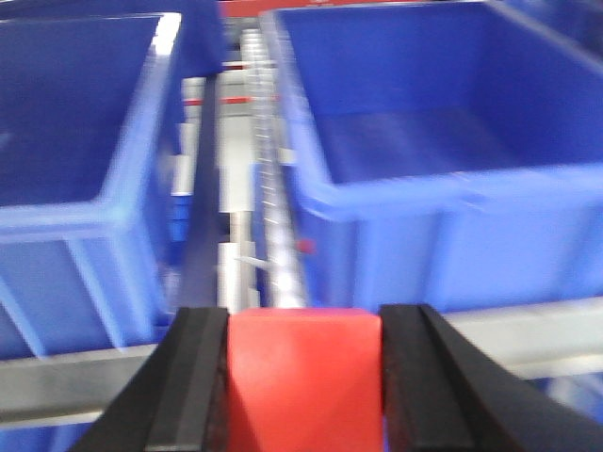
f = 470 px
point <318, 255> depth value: 40.8 cm
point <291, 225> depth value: 51.3 cm
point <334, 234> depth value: 36.6 cm
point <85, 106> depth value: 72.7 cm
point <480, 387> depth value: 7.6 cm
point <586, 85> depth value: 52.4 cm
